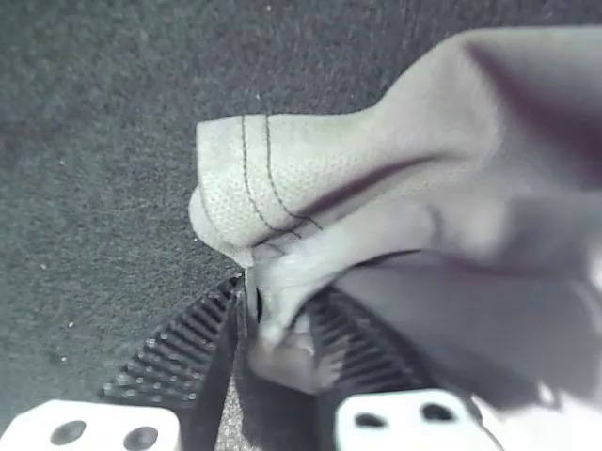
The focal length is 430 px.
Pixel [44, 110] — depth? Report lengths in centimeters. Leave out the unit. 12.4
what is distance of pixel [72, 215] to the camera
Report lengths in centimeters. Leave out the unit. 13.0
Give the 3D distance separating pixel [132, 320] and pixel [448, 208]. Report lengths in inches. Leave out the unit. 4.0
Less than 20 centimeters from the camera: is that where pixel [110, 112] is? yes
